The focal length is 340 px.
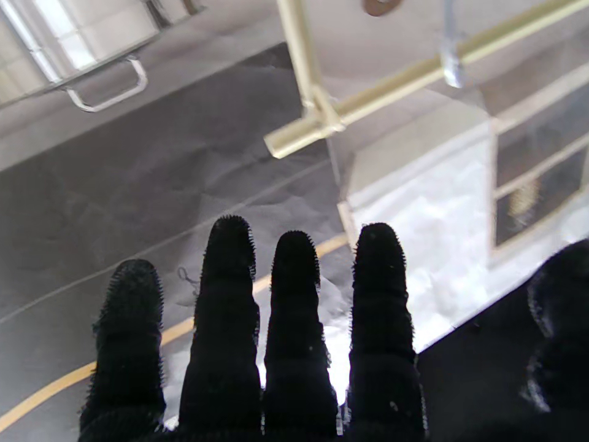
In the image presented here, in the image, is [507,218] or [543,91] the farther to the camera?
[507,218]

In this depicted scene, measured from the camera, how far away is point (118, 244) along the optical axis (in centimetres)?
46.8

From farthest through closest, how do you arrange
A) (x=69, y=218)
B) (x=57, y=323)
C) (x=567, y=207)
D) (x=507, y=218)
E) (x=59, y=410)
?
1. (x=567, y=207)
2. (x=507, y=218)
3. (x=59, y=410)
4. (x=57, y=323)
5. (x=69, y=218)

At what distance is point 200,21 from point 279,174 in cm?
21.2

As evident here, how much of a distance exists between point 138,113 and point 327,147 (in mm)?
258

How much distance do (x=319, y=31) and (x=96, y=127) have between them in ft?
1.003

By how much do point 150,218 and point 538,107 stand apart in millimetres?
721

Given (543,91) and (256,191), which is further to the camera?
(543,91)

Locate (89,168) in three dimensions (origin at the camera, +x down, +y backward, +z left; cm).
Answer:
(-6.6, -42.3, 25.7)

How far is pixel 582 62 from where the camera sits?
24.80 inches

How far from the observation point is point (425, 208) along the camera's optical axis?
2.067ft

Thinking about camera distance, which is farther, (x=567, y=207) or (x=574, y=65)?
(x=567, y=207)

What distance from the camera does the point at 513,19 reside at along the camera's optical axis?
0.225m

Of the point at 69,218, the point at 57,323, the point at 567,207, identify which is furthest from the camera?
the point at 567,207

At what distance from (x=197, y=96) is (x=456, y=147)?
446 millimetres

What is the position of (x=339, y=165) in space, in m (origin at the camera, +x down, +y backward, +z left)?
(-0.086, -0.525, -0.070)

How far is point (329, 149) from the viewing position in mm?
508

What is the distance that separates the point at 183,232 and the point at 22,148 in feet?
0.694

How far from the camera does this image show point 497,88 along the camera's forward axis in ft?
1.886

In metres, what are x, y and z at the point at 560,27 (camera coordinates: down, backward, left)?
(-0.334, -0.574, -0.461)

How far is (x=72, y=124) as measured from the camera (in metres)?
0.400

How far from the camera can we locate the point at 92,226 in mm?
451

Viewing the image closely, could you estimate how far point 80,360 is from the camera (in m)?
0.518
